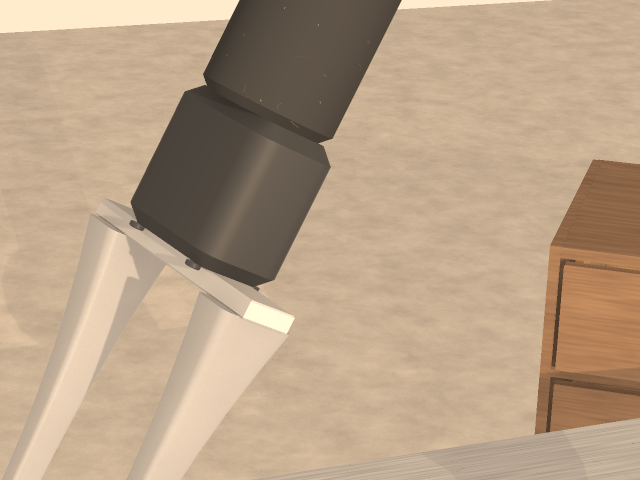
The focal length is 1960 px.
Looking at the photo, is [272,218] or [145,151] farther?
[145,151]

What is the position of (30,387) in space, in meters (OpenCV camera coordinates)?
(-0.429, 0.219, 2.909)

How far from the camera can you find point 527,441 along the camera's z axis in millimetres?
1380

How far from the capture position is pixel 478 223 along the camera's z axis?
370.2 centimetres

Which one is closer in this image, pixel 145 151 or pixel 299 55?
pixel 299 55

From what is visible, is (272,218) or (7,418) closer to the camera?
(272,218)

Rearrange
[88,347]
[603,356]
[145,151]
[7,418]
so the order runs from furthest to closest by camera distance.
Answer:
1. [145,151]
2. [7,418]
3. [603,356]
4. [88,347]

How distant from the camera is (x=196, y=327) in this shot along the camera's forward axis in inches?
22.24

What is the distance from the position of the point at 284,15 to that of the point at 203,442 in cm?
12.7

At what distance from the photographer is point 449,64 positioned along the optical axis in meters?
4.848

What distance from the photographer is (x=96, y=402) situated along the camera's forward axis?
9.408 feet

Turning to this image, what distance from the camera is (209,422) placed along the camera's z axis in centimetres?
57.2

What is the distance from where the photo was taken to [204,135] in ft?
1.914

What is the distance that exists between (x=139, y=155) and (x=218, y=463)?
4.725ft

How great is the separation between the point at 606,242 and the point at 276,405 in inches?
45.45

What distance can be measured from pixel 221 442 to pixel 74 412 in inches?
84.49

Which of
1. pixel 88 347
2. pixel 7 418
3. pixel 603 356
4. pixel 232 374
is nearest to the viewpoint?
pixel 232 374

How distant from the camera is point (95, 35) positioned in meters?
4.993

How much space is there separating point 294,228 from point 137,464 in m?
0.083

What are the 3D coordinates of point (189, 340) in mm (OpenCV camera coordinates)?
(-38, 29, 567)

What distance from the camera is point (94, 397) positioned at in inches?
113.55

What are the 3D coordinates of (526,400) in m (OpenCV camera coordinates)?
(0.309, 0.240, 2.933)

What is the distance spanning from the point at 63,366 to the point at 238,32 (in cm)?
12.2
